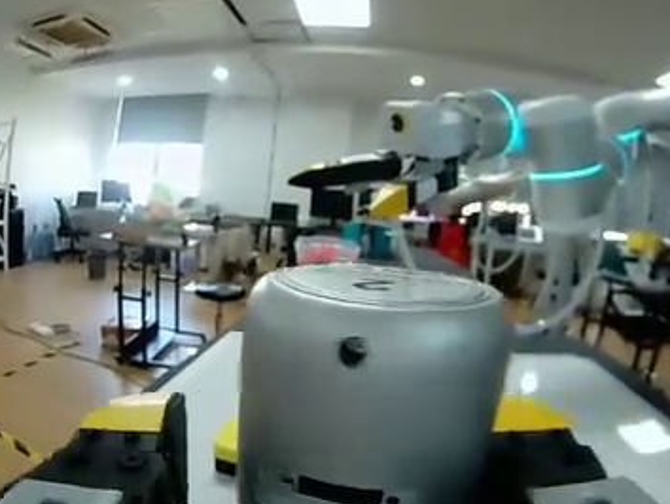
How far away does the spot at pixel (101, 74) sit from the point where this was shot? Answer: ~3.96 meters.
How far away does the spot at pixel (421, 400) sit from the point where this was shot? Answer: ~0.06 meters.
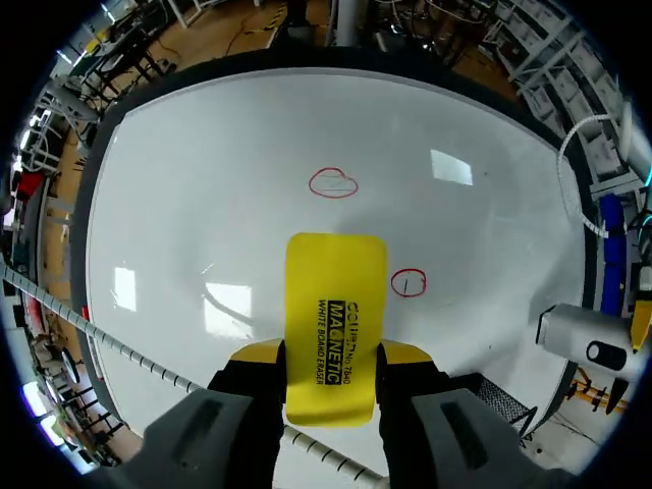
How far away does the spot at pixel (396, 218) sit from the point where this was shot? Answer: ~0.18 meters.
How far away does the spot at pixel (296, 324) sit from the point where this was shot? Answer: ~0.09 meters.
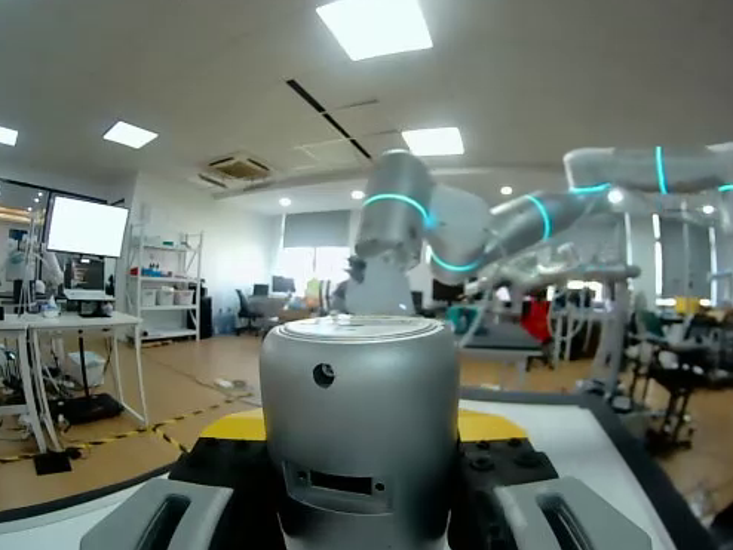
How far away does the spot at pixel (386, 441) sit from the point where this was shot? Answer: ~0.06 meters.
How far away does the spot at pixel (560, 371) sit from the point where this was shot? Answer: ~3.26 meters.
